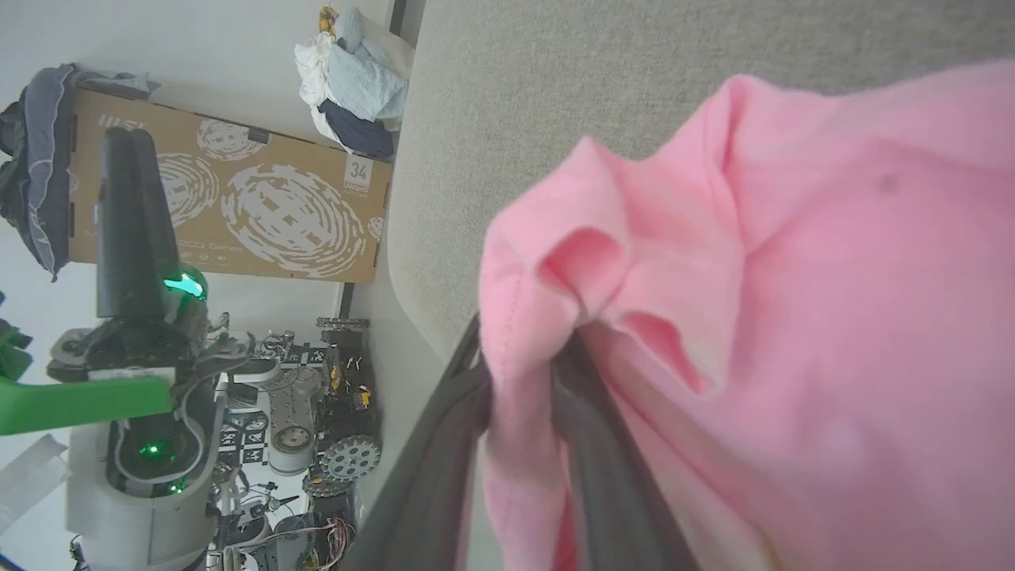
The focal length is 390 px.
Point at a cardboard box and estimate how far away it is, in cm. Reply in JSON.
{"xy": [276, 199], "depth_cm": 134.6}
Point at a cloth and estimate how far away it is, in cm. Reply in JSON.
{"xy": [365, 136], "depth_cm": 132.1}
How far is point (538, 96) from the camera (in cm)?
19.7
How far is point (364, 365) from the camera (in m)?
1.55
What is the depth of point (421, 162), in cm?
34.8
